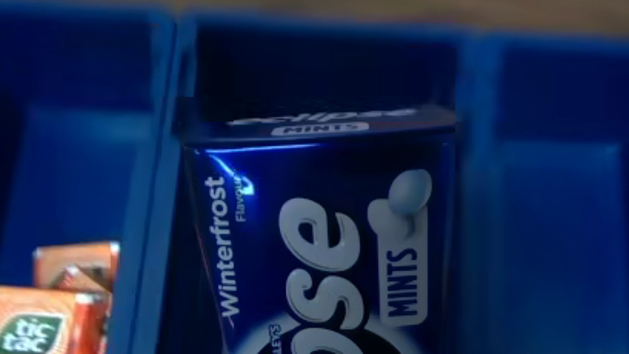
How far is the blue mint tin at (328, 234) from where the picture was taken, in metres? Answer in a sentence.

The distance from the camera to the blue mint tin at (328, 234) is 0.065 metres.

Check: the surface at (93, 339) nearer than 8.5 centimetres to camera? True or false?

false

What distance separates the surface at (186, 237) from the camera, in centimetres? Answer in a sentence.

The surface at (186, 237) appears at a camera distance of 16.6 centimetres.

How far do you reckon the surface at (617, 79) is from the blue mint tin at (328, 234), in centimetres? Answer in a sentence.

In the real scene, the surface at (617, 79) and the blue mint tin at (328, 234) are separated by 17.1 centimetres, point to point.

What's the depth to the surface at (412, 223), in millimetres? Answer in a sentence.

From where the picture was taken, the surface at (412, 223) is about 64 millimetres away.

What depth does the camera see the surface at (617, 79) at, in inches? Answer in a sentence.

The surface at (617, 79) appears at a camera distance of 7.3 inches.

